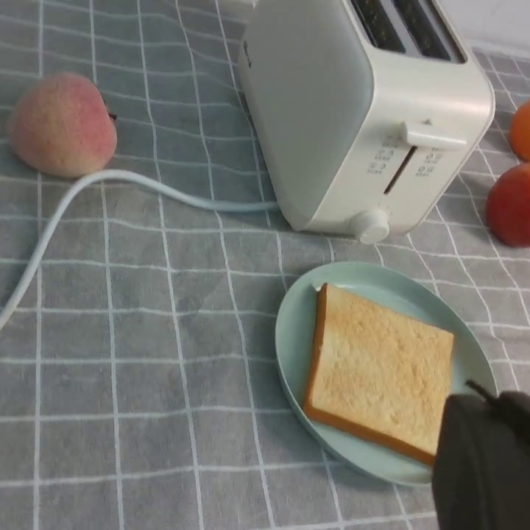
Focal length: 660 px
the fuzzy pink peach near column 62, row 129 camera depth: 47 centimetres
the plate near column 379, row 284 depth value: 53 centimetres
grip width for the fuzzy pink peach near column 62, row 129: 7 centimetres
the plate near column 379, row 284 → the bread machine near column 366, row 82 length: 17 centimetres
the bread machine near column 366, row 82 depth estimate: 44 centimetres
